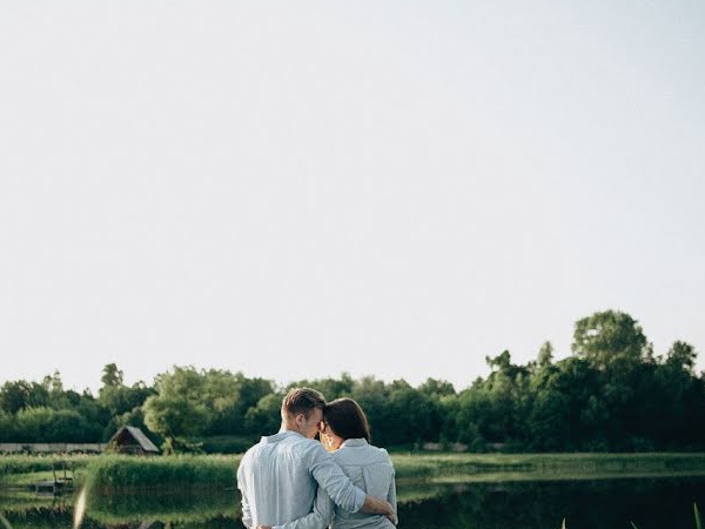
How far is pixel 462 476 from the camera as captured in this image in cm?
3942

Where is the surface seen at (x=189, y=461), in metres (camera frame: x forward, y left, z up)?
(29.29, 5.63, -6.80)

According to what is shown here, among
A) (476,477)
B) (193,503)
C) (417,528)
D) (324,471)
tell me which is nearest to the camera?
(324,471)

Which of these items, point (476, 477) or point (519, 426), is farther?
point (519, 426)

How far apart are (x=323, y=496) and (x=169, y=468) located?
82.5ft

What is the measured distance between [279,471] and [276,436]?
193mm

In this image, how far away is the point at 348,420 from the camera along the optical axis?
5.14m

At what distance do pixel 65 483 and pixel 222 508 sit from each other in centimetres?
997

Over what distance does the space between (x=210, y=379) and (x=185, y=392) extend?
4857mm

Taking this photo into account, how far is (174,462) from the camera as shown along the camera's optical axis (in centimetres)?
2883

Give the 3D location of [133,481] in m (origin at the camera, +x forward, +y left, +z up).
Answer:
(28.15, 7.30, -7.22)

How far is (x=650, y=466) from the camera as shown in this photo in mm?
44913

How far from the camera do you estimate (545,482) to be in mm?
33221

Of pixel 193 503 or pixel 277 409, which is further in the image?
pixel 277 409

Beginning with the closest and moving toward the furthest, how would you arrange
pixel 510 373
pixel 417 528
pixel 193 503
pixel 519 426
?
pixel 417 528 < pixel 193 503 < pixel 519 426 < pixel 510 373

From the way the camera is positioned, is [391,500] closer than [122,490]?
Yes

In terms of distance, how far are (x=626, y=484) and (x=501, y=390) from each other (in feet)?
91.4

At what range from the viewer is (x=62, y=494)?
95.0 feet

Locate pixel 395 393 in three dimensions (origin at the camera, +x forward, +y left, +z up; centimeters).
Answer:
(6371, -315, -956)

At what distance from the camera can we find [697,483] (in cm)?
3169

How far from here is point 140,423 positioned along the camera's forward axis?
58.1m

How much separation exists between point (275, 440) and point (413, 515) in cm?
1693

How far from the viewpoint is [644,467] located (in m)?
44.3
